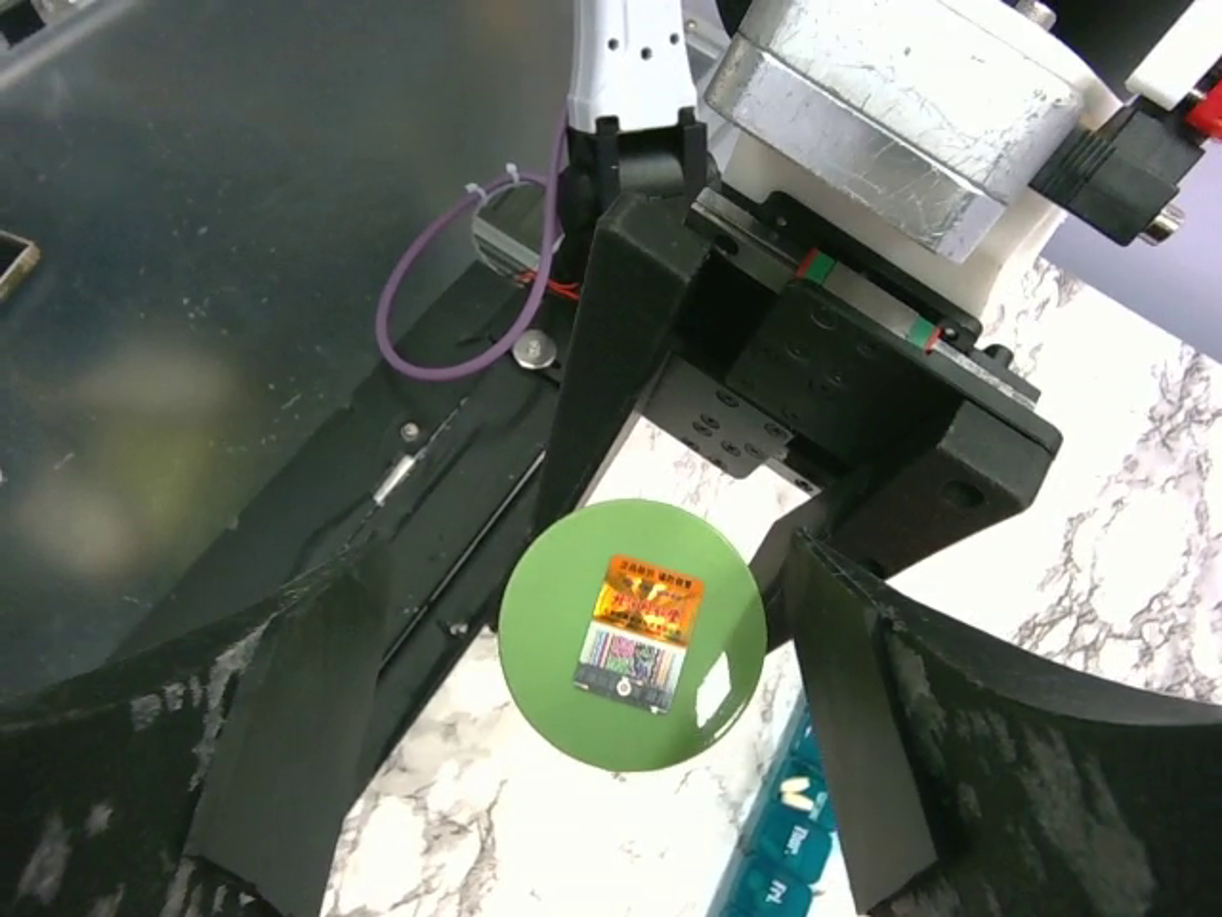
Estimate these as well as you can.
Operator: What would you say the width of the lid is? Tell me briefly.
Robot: 1.9 inches wide.
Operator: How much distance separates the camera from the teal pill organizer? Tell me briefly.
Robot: About 15.7 inches from the camera.
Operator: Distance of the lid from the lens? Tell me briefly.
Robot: About 5.3 inches from the camera.
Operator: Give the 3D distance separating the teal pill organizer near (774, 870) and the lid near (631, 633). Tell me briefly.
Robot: About 13.2 inches.
